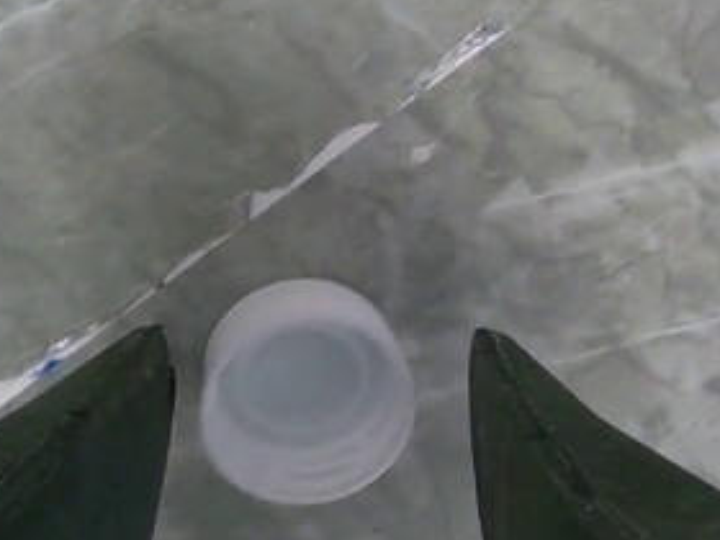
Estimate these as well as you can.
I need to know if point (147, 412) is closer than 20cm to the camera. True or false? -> True
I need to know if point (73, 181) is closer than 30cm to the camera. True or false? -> True
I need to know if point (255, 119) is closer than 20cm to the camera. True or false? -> True
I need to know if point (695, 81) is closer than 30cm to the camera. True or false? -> True
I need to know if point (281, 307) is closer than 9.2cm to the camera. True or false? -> False
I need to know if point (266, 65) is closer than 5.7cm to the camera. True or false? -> False
